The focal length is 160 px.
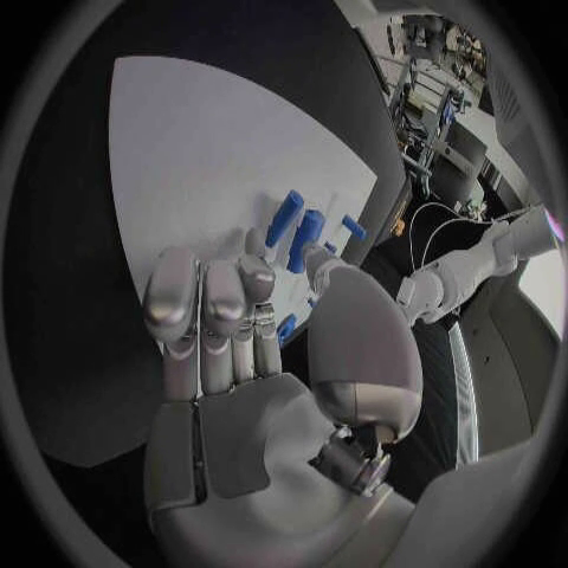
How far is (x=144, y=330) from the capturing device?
11.2 centimetres

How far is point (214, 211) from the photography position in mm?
105

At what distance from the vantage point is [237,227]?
0.128 m

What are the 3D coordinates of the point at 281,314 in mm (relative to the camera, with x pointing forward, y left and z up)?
(308, -3, -48)

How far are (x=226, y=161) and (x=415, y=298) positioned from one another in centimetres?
44.1

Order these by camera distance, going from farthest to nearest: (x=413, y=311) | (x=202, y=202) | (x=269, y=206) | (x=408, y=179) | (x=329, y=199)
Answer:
(x=408, y=179) → (x=413, y=311) → (x=329, y=199) → (x=269, y=206) → (x=202, y=202)

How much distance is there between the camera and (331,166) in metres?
0.159

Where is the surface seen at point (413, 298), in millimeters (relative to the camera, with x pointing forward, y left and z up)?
(314, -332, -31)

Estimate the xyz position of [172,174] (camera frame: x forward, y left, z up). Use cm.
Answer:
(7.2, 6.2, 5.0)

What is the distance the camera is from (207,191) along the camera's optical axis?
9.3 centimetres

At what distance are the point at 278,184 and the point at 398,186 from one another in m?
0.574

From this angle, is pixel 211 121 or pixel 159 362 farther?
pixel 159 362

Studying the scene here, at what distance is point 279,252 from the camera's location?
188 mm

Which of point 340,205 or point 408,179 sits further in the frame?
point 408,179

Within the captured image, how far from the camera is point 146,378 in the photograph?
0.138 m

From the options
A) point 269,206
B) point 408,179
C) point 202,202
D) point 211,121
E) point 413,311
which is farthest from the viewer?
point 408,179

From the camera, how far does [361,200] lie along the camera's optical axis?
27.1 cm

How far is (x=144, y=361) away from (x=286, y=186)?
0.670ft

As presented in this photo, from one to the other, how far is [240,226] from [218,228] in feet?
0.068

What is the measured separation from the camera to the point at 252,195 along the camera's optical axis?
0.120 m

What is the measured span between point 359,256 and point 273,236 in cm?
52.5

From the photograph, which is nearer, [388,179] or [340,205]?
[340,205]

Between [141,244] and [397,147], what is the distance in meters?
0.458
